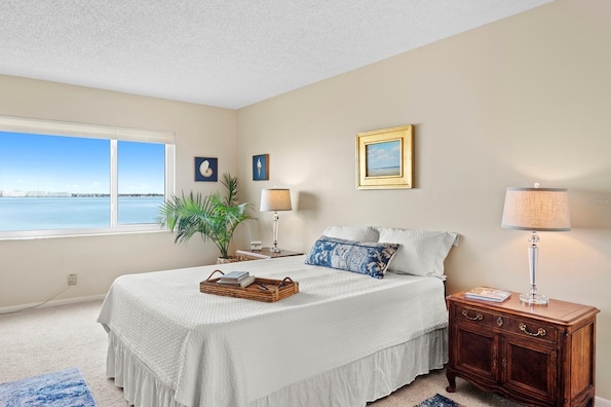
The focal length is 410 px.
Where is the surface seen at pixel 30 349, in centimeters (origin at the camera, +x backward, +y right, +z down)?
(-326, -224, 119)

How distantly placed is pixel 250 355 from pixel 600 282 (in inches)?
83.1

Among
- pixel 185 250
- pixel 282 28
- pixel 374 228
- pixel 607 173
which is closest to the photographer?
pixel 607 173

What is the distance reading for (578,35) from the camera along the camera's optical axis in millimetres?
2554

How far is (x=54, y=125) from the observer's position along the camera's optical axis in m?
4.46

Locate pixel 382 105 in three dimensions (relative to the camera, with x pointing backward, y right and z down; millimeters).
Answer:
(-3762, 710, -906)

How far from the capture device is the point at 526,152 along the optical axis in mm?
2802

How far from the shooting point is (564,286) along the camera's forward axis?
8.57 feet

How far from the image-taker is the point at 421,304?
9.22 feet

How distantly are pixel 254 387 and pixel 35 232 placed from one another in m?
3.87

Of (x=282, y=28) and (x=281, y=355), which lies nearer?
(x=281, y=355)

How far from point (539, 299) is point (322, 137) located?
2634 millimetres

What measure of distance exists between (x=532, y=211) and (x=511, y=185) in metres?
0.57

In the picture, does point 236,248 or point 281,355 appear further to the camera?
point 236,248

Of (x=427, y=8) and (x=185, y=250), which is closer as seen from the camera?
(x=427, y=8)

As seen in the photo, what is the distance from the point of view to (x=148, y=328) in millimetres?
2214

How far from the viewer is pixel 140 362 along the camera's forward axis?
7.56ft

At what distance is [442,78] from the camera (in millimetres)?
3287

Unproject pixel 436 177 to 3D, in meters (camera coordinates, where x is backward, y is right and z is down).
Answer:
(-3.34, 1.07, -0.21)

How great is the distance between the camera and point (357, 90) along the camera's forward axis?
13.1 feet

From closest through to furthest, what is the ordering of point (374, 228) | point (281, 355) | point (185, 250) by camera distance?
1. point (281, 355)
2. point (374, 228)
3. point (185, 250)

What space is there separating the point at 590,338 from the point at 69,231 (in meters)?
5.02

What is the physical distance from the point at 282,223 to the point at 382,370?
9.01 ft
